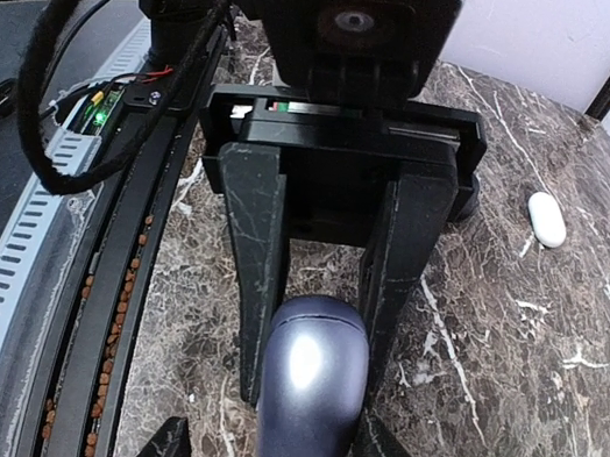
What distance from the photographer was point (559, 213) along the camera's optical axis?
0.368 m

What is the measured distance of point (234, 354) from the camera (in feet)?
0.787

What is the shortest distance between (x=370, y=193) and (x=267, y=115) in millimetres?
44

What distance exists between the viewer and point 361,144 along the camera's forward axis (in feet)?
0.395

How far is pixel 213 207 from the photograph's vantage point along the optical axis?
304 millimetres

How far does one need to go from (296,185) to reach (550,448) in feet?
0.938

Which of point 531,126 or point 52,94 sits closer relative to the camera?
point 52,94

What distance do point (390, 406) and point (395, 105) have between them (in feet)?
0.680

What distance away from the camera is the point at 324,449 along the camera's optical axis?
8.5cm

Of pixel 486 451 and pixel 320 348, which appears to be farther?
pixel 486 451

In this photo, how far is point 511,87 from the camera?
0.581 m

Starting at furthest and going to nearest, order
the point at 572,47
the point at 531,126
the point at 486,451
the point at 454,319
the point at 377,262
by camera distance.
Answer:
1. the point at 572,47
2. the point at 531,126
3. the point at 454,319
4. the point at 486,451
5. the point at 377,262

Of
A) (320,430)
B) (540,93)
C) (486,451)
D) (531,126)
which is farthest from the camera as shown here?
(540,93)

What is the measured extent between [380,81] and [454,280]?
0.858 ft

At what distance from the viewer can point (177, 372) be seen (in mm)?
224

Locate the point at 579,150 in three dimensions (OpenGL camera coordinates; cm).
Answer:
(43.1, 12.1, -51.8)

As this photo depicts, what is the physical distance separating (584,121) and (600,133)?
3.7 centimetres

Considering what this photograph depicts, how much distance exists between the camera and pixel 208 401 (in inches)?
8.58

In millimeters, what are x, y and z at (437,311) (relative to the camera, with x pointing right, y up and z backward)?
(102, -63, -292)

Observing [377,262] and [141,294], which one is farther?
[141,294]

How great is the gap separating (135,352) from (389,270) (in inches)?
7.23

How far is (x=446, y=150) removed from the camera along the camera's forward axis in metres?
0.121

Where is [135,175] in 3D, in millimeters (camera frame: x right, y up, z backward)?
(-139, 45, -307)
